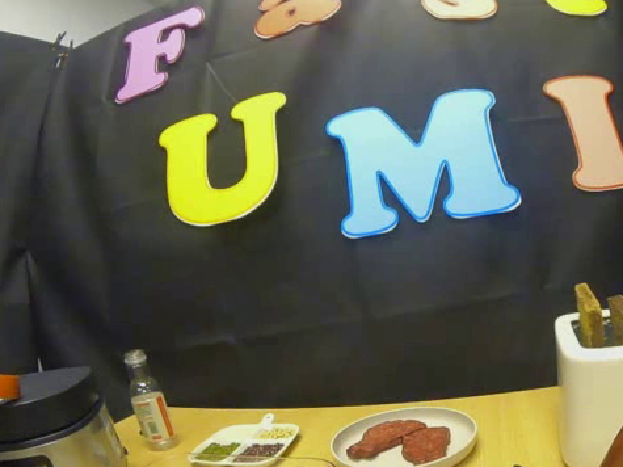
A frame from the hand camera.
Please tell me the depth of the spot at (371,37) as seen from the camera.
0.862 m
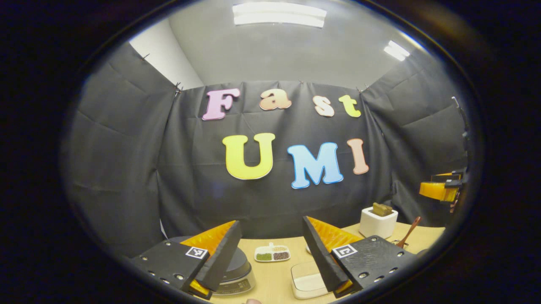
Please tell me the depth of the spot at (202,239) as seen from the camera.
0.091 m
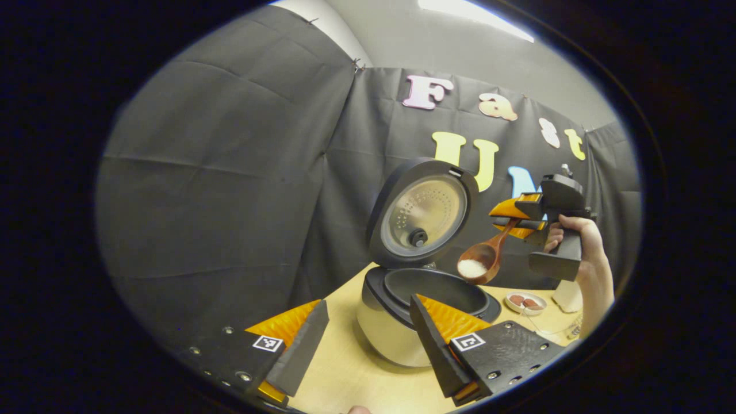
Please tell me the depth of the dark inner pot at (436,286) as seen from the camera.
0.382 m
